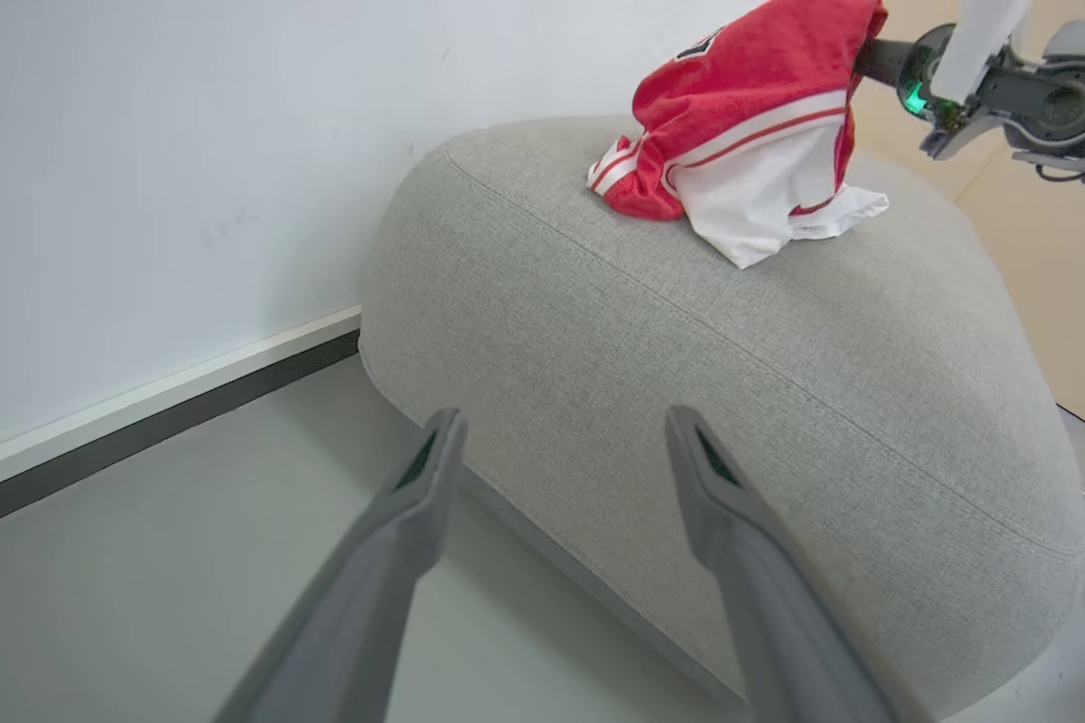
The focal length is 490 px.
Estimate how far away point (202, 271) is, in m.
0.41
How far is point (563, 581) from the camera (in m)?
0.51
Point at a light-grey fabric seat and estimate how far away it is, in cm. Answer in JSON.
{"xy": [733, 382], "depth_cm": 29.5}
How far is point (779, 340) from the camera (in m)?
0.30
